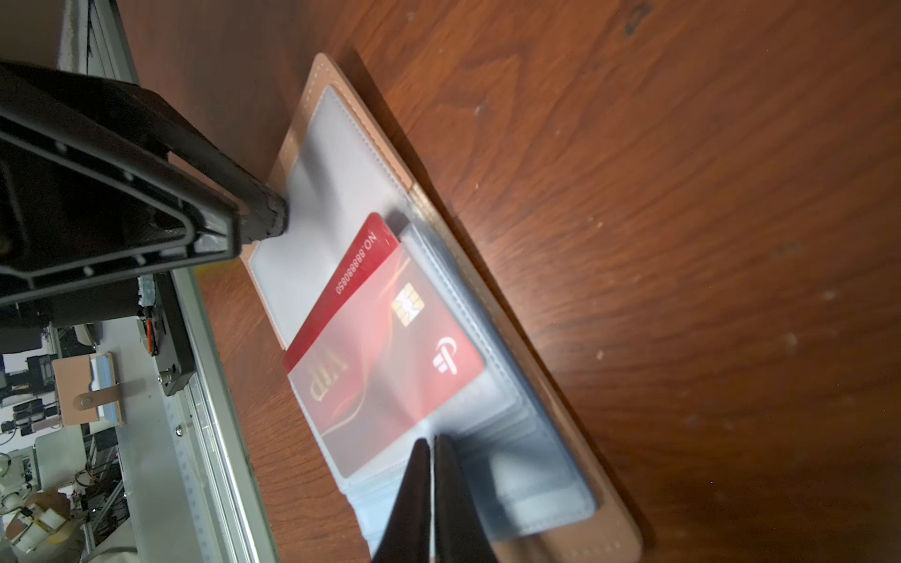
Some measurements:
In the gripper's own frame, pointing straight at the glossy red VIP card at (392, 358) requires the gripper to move up.
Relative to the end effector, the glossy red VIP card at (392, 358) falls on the left.
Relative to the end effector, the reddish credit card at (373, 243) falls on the left.
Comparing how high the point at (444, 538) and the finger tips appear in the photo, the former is lower.
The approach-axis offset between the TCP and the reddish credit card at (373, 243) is 3.2 cm.
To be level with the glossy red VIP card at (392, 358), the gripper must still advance 1.9 cm.
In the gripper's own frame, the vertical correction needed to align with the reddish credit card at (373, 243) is 5.2 cm up.
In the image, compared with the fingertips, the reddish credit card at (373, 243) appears higher.
